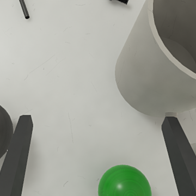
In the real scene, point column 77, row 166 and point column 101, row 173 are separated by 2.3 centimeters, point to point.
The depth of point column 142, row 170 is 20.4 centimeters.
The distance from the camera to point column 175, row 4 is 18.3 centimeters.
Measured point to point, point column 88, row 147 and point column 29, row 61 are 10.5 centimeters apart.
